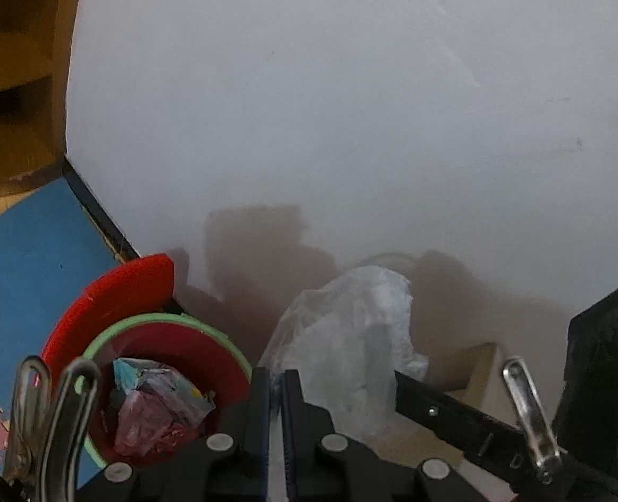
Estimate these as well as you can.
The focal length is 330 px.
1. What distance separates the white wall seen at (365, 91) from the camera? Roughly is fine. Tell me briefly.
Depth: 27 centimetres.
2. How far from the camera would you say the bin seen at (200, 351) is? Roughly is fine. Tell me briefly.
It's roughly 45 centimetres from the lens.
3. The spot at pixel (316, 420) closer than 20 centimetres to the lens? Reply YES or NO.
YES.
